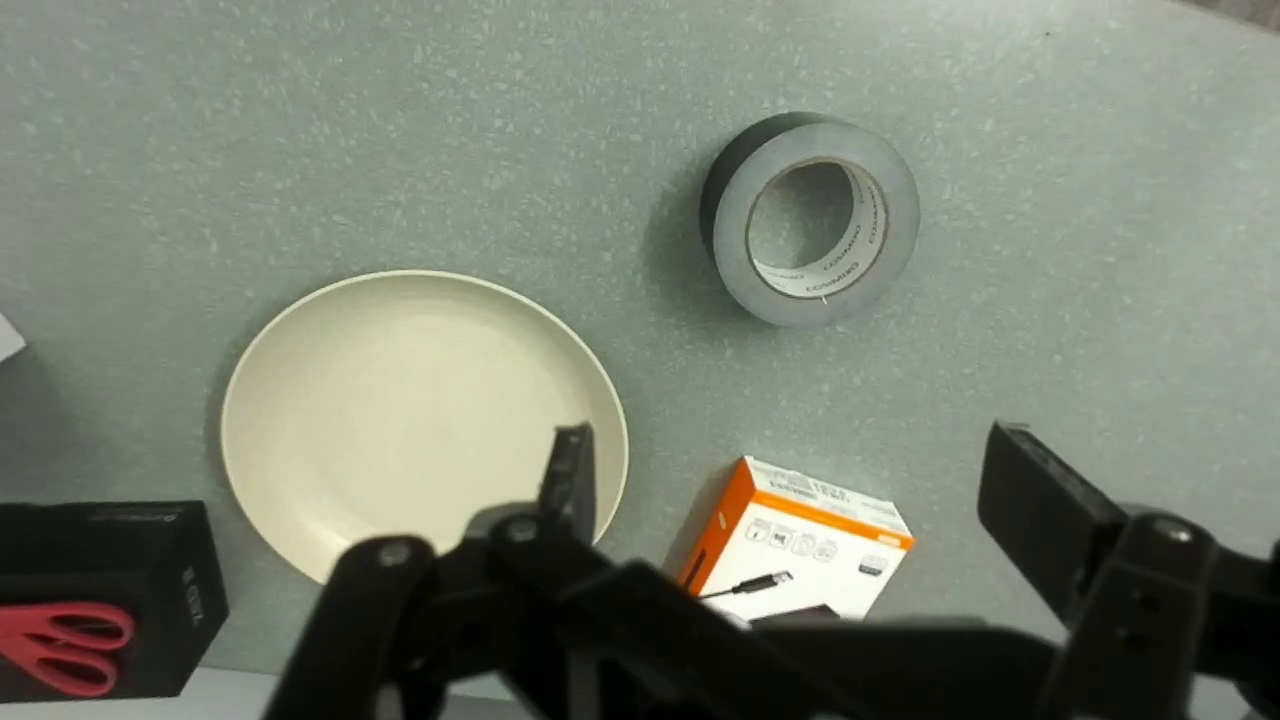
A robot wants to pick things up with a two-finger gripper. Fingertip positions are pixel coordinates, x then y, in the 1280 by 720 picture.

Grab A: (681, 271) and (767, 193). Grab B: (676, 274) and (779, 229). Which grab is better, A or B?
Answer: B

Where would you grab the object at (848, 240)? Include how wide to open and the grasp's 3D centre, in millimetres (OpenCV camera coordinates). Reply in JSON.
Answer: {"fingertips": [[723, 304], [772, 250]], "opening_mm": 44, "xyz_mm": [64, -52, 448]}

